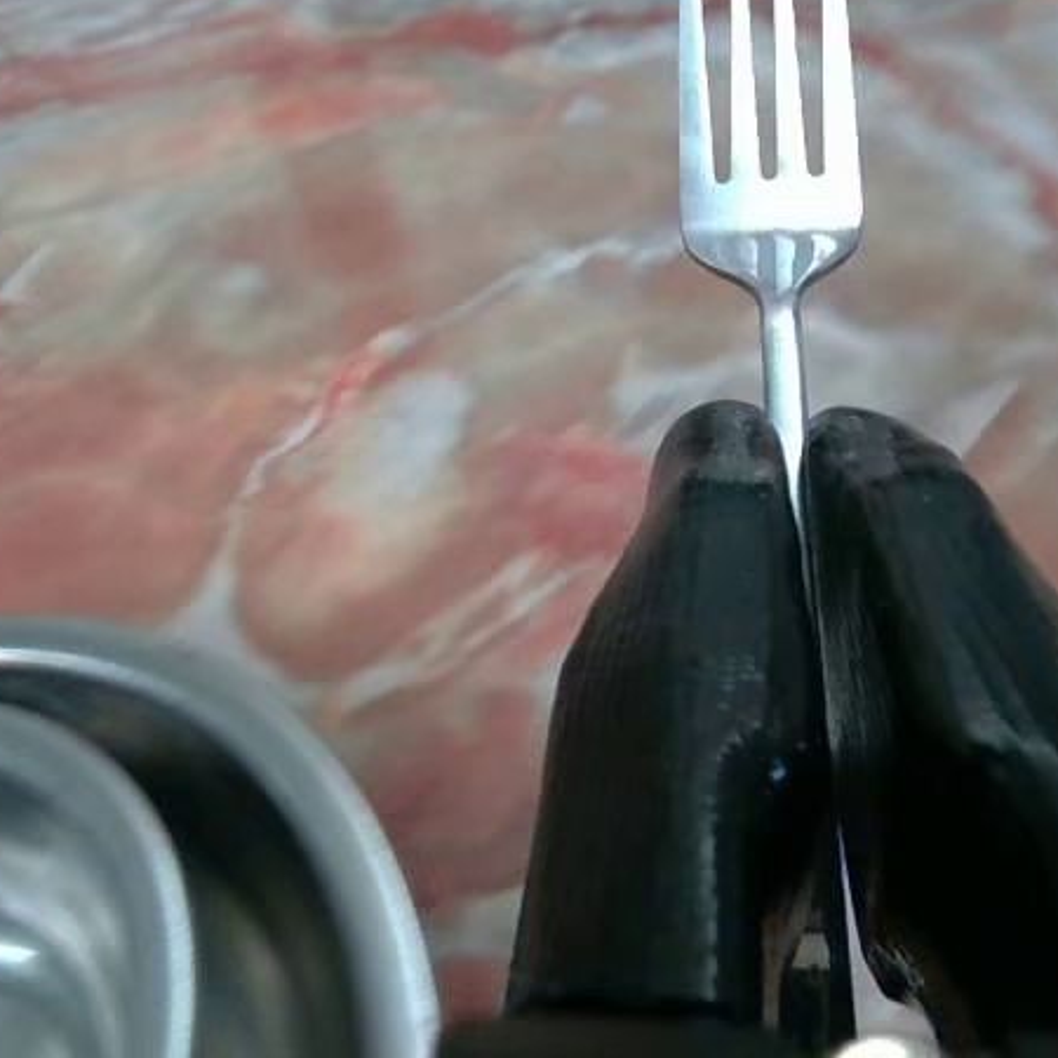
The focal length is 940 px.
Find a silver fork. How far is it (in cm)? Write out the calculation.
Position in the image: (774, 233)
Endpoints: (682, 224), (859, 224)
Size in pixels = 859 - 682 = 177 px
Physical size: about 2.3 cm
Distance from the camera = focal length * physical size / size in pixels = 940 * 2.3 / 177 = 12.2 cm
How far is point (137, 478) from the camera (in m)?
0.236
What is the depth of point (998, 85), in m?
0.367
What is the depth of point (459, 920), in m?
0.162
